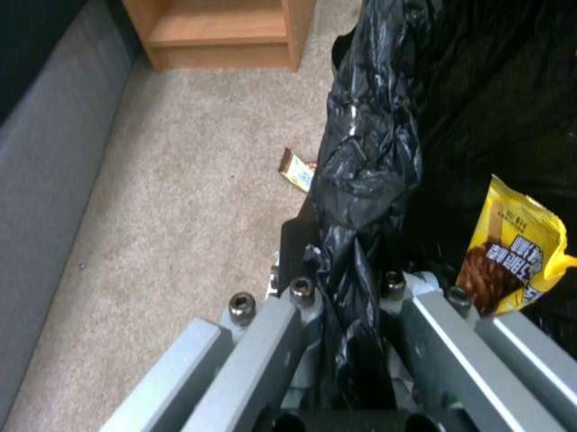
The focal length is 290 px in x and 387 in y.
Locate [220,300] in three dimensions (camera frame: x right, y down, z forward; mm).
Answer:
(-111, 99, 479)

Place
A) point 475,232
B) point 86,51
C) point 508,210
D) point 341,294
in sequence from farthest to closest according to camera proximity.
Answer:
point 86,51
point 475,232
point 508,210
point 341,294

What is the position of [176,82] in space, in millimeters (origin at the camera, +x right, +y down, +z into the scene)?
(-287, -265, 752)

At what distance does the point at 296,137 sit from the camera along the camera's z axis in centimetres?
60.2

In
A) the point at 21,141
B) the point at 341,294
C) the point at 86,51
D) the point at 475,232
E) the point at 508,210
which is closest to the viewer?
the point at 341,294

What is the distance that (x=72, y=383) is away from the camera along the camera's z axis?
0.460m

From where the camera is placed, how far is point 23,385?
473 mm

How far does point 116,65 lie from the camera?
73.1cm

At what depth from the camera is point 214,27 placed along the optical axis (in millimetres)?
709

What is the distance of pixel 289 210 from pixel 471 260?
1.034 ft

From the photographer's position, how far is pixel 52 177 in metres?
0.525

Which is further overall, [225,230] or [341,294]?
[225,230]

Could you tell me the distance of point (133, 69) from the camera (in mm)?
804

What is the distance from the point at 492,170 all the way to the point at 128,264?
1.816 ft

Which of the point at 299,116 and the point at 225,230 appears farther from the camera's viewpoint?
the point at 299,116

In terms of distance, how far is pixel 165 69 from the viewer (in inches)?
30.90

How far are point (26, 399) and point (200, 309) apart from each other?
28.9 cm

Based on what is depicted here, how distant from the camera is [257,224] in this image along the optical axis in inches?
20.85

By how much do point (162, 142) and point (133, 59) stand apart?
0.282 metres

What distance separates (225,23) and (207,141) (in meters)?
0.240

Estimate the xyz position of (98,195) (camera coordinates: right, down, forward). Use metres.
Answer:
(-0.405, -0.039, 0.625)

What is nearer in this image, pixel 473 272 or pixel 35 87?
pixel 473 272
